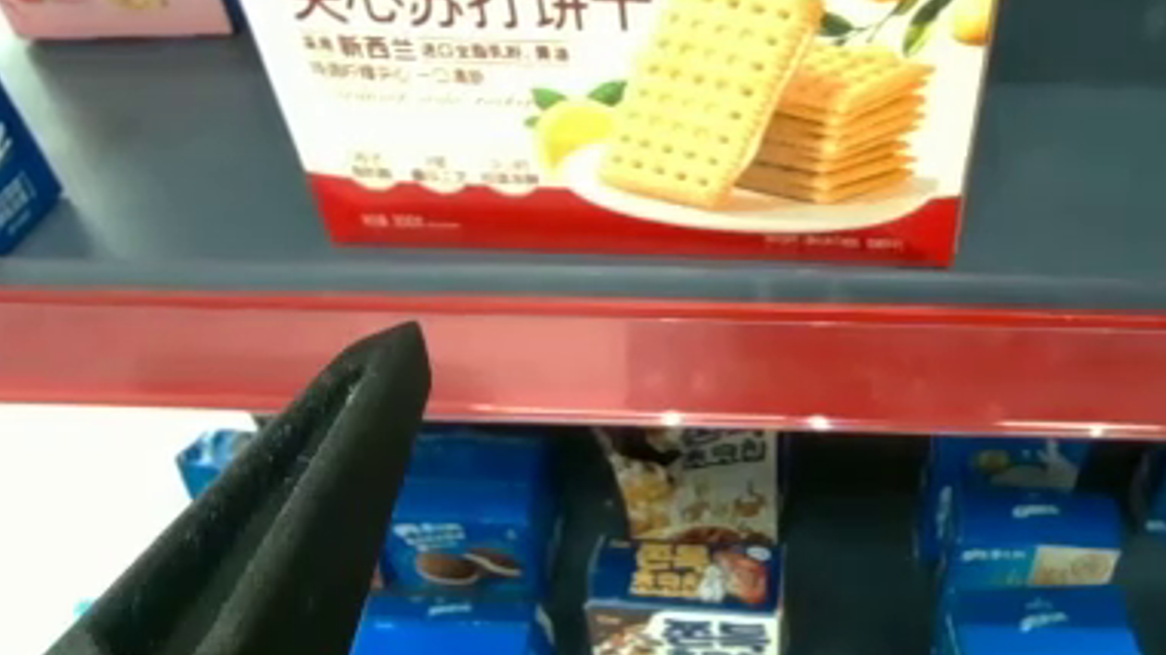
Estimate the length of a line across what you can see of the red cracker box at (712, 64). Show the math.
Real size ≈ 19.1 cm
Opposite edges: (267, 64), (983, 64)
Size in pixels = 983 − 267 = 716 px
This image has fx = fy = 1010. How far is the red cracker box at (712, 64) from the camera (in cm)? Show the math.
Depth = focal length × real size ÷ size in pixels = 1010 × 19.1 ÷ 716 = 26.9 cm
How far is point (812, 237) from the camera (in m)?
0.300
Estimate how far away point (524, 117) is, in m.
0.280
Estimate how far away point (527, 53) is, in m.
0.265
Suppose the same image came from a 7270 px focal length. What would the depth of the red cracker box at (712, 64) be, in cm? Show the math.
Depth = focal length × real size ÷ size in pixels = 7270 × 19.1 ÷ 716 = 193.9 cm
